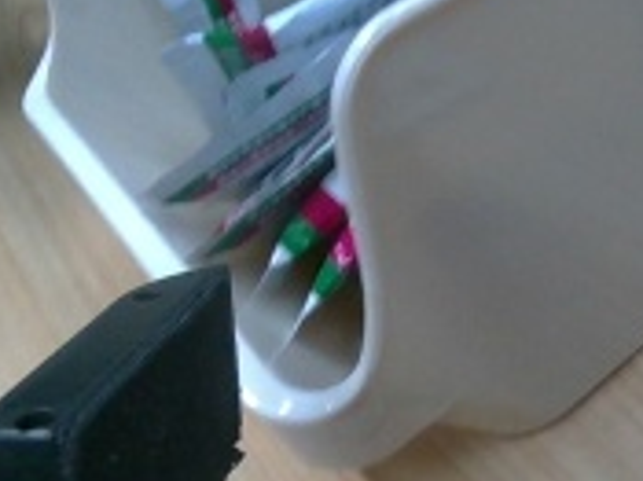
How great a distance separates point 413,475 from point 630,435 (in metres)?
0.05

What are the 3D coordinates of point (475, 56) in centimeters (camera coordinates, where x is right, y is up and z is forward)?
(1.8, 2.1, 9.3)

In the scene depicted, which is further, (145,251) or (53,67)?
(53,67)

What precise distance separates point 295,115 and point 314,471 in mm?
77

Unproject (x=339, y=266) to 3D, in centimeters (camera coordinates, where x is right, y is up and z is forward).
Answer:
(0.4, -0.5, 14.2)

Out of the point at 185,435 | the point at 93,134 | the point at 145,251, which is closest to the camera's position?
the point at 185,435

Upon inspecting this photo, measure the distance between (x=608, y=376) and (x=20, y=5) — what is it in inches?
11.77

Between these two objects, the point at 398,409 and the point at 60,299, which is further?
the point at 60,299

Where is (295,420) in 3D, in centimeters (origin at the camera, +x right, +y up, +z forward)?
(-0.3, -2.7, 12.0)

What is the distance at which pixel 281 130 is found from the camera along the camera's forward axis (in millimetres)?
166

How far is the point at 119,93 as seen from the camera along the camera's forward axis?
20.8 centimetres

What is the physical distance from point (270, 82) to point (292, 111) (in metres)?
0.02

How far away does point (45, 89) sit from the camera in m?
0.20

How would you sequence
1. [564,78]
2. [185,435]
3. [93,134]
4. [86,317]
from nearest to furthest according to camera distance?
1. [185,435]
2. [564,78]
3. [93,134]
4. [86,317]

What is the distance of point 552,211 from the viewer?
0.12m

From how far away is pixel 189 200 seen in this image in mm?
169

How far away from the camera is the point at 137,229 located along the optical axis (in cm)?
15.8

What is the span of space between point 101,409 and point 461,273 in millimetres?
62

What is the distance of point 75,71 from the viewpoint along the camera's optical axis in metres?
0.20

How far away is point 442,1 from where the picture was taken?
0.09 m

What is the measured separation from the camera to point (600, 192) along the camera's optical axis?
0.415 ft
